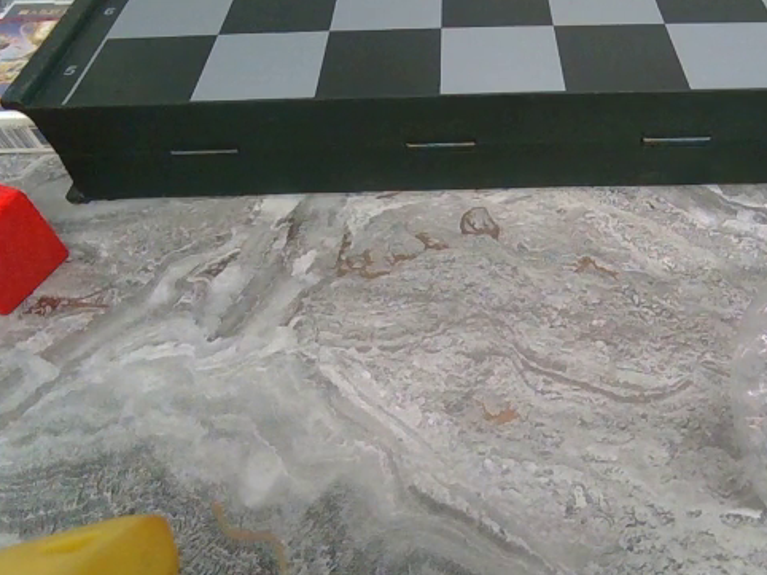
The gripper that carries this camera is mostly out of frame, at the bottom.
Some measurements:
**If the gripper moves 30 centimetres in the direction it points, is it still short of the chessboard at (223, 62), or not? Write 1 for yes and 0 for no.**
0

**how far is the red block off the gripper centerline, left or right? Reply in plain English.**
Laterally, the red block lies away from the gripper tips by 14.6 centimetres left.

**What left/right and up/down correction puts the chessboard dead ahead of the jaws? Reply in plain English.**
The in-plane displacement between the gripper axis and the chessboard amounts to 8.8 centimetres left and 5.8 centimetres up.

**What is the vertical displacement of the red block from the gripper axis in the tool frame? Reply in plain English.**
In the wrist camera image, the vertical offset of the red block from the gripper's pointing line is 0.8 centimetres up.

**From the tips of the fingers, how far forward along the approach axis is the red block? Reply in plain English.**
The approach depth from the fingertips to the red block is about 11.0 centimetres.

